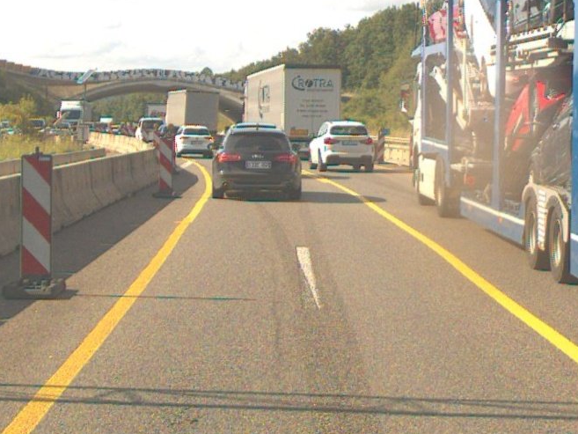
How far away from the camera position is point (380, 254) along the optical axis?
17.0 meters

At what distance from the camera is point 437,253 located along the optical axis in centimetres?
1738

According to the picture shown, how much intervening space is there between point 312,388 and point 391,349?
161 centimetres

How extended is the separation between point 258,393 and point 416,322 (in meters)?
3.09

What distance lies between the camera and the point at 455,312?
11.8 meters

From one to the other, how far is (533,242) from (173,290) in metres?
4.88

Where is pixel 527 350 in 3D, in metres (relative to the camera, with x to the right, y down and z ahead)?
(1.66, 0.89, 9.94)

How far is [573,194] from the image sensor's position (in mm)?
14003

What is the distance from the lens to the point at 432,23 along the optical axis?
26.4 meters

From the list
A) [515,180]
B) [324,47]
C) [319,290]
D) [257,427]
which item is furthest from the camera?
[324,47]

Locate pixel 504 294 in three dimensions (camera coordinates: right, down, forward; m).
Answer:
(1.98, 0.68, 13.06)

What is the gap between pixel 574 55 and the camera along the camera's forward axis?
1501 cm

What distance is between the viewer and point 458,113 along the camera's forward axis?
23086 millimetres

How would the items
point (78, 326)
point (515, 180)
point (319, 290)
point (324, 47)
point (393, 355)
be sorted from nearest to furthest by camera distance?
point (393, 355) < point (78, 326) < point (319, 290) < point (515, 180) < point (324, 47)

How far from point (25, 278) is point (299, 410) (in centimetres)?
559

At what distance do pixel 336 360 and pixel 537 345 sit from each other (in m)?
1.64

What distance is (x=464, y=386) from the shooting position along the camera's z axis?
851 centimetres

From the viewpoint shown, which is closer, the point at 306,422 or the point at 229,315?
the point at 306,422

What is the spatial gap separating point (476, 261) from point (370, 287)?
118 inches

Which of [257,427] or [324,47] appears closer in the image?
[257,427]

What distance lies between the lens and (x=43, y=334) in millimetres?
10444

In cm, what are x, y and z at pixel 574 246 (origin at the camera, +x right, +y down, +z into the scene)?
(287, 28, 1426)

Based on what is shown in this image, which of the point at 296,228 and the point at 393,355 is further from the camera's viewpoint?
the point at 296,228
